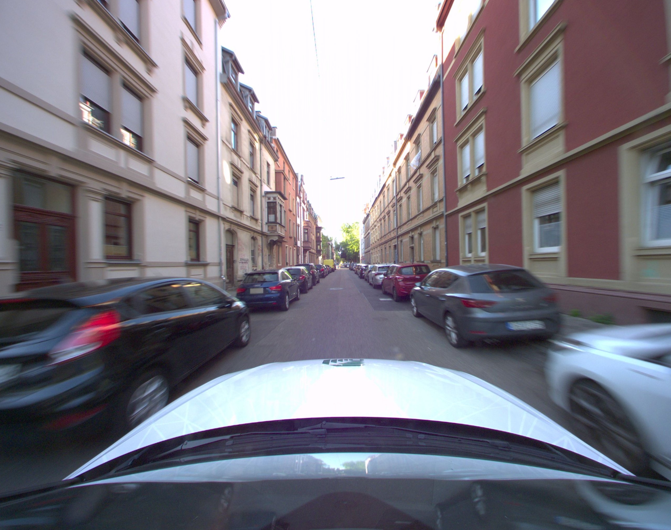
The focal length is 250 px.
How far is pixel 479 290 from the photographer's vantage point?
13.8 feet

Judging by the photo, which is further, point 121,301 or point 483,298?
point 483,298

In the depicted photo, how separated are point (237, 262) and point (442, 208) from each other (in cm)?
1232

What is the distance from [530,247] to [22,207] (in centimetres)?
1264

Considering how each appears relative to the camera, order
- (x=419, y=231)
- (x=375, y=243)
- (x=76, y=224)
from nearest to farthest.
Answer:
(x=76, y=224) → (x=419, y=231) → (x=375, y=243)

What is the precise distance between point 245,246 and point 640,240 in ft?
54.6

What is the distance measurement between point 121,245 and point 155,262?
100cm

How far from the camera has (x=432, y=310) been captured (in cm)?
552

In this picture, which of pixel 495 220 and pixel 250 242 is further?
pixel 250 242

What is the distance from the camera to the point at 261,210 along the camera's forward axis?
20.0 m

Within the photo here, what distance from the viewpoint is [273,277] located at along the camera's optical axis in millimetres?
8583

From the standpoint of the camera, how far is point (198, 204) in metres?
10.9

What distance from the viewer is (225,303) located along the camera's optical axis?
14.1 ft

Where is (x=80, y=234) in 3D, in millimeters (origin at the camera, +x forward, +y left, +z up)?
(6299, 6234, 733)

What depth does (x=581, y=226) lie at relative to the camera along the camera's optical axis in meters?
6.00

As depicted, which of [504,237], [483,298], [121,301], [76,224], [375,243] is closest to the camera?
[121,301]

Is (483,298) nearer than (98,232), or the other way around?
(483,298)

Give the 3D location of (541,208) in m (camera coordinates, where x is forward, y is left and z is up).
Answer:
(7.46, -6.17, 1.69)

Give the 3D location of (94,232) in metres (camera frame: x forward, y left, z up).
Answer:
(6.52, 6.09, 0.83)

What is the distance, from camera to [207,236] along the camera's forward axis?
11.9 m

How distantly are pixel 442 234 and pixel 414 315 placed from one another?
8664 millimetres

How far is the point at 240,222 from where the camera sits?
15335mm

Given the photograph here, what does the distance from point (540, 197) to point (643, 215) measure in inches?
107
